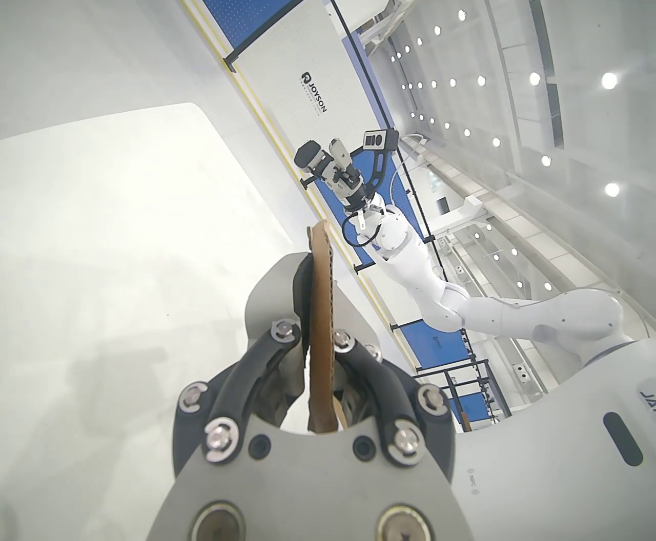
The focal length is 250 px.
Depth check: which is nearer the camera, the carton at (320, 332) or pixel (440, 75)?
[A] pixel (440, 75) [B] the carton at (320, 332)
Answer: B
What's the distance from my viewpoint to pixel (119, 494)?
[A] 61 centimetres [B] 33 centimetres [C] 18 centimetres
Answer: C
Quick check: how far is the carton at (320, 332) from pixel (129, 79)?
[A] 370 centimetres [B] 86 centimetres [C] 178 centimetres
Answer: C
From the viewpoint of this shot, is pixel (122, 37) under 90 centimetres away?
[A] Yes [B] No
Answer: B
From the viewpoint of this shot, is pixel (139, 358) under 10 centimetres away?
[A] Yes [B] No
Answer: B
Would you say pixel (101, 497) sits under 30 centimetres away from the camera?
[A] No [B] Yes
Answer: B
